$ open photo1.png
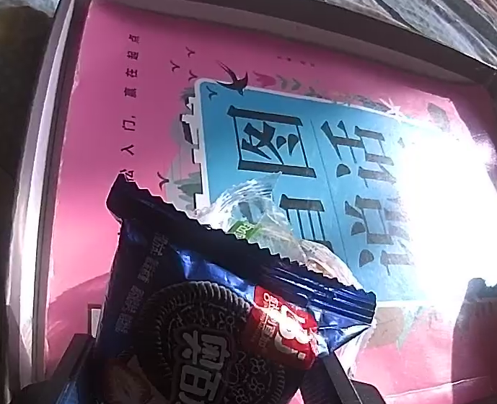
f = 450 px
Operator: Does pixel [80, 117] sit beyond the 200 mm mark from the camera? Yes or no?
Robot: no
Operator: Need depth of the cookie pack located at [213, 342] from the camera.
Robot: 91 mm
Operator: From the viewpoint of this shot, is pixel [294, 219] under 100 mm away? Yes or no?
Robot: no
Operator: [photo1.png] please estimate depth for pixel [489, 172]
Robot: 259 mm
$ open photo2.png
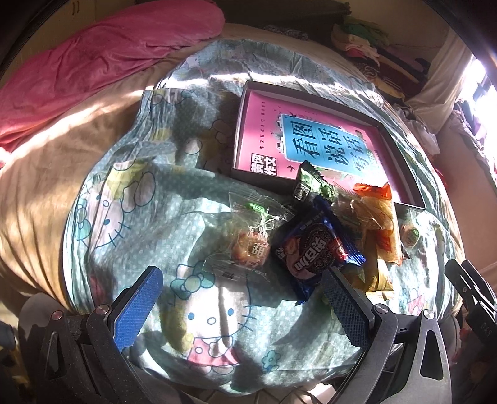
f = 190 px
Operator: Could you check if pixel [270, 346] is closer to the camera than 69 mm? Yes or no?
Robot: no
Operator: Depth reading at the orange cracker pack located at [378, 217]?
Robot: 136 mm
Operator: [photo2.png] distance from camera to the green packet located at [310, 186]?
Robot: 161 mm
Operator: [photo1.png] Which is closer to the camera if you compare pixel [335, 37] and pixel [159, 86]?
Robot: pixel [159, 86]
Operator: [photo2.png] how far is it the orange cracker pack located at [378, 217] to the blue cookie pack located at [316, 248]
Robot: 63 mm
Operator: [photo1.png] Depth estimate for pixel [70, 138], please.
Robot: 163 mm
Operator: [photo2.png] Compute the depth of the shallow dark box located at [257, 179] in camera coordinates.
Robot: 179 mm
